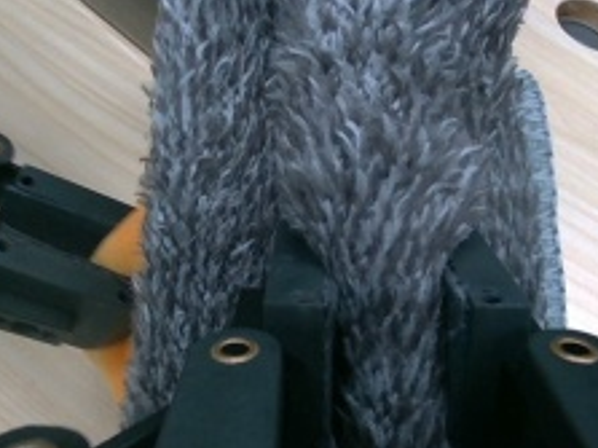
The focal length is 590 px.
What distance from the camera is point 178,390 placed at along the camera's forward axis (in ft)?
0.21

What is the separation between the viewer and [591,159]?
296 mm

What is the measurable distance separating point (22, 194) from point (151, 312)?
7.2 centimetres

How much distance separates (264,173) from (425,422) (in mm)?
44

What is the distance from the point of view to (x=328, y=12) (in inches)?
3.18

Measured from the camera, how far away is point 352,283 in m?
0.08

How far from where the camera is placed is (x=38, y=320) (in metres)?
0.14

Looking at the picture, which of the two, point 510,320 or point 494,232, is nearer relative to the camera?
point 510,320

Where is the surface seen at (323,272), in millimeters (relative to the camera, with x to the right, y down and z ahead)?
(3, 7, 80)

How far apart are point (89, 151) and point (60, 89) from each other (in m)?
0.04

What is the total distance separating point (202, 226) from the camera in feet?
0.30

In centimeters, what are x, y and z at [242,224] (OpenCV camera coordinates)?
(-0.9, 0.0, 9.3)

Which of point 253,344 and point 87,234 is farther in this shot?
point 87,234

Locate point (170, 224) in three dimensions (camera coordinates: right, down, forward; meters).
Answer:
(-0.020, 0.000, 0.092)

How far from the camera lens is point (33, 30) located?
0.950 ft

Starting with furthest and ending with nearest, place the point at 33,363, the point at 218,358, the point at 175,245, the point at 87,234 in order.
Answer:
the point at 33,363
the point at 87,234
the point at 175,245
the point at 218,358

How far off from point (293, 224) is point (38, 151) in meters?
0.20

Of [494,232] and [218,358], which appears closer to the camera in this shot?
[218,358]

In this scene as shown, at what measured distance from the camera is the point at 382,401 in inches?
3.08

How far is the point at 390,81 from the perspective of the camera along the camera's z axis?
7.9cm

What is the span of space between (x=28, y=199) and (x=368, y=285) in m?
0.10

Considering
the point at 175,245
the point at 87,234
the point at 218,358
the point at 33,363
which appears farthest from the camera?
the point at 33,363

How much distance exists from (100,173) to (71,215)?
0.346ft
